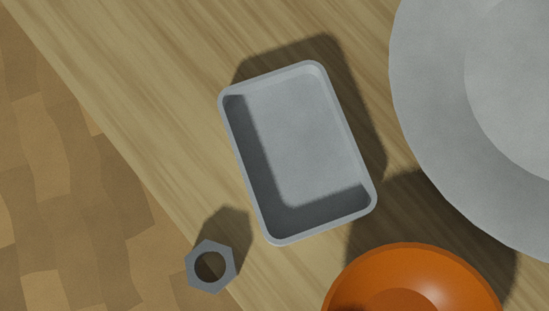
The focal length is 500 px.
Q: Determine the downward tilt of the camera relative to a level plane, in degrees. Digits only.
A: 76
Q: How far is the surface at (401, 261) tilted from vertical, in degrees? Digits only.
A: 34
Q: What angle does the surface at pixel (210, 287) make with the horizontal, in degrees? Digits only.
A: 0
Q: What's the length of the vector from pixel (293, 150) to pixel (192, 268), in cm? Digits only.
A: 8.7
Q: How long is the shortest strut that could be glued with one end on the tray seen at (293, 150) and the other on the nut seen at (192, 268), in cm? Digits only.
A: 1.8
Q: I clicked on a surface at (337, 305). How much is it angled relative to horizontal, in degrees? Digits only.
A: 58
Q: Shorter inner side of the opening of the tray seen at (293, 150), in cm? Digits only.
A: 6.0
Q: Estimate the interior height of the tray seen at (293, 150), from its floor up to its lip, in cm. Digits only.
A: 1.3
